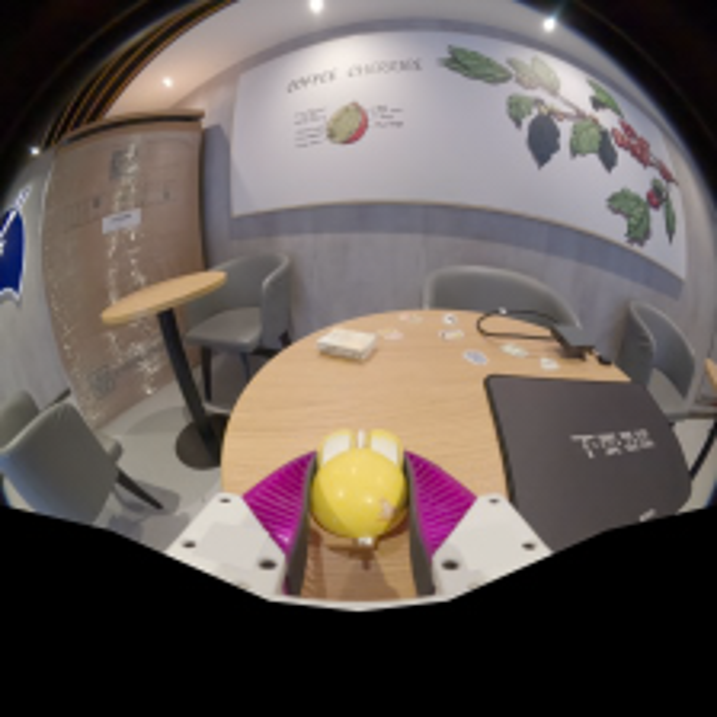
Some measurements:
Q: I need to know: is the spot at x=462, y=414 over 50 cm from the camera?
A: No
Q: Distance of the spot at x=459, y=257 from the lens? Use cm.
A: 125.0
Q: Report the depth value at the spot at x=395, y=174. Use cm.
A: 112.1
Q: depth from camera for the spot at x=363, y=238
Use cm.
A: 137.5
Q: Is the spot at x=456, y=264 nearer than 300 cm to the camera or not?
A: Yes
